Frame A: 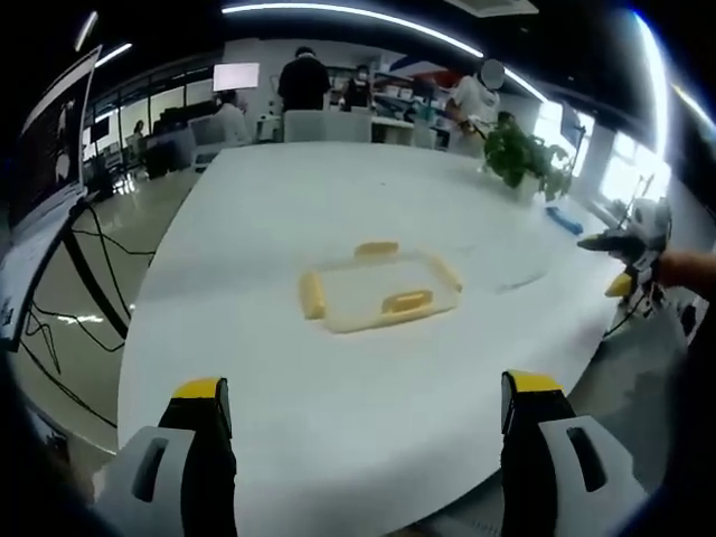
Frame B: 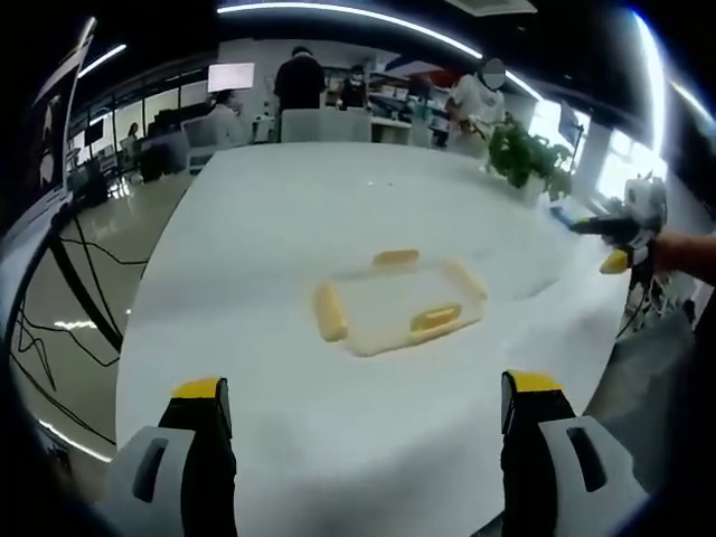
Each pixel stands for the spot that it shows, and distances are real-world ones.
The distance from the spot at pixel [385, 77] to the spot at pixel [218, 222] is 211.4 inches.
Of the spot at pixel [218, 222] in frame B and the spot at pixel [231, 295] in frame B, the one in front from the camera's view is the spot at pixel [231, 295] in frame B.
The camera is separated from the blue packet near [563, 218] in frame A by 26.2 inches.
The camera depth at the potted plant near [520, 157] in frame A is 25.0 inches.
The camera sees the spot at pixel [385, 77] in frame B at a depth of 151.9 inches.
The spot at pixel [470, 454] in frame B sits 5.4 inches from the camera.
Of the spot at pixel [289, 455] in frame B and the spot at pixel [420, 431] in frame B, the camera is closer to the spot at pixel [289, 455] in frame B.
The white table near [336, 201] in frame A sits 18.8 inches from the camera.
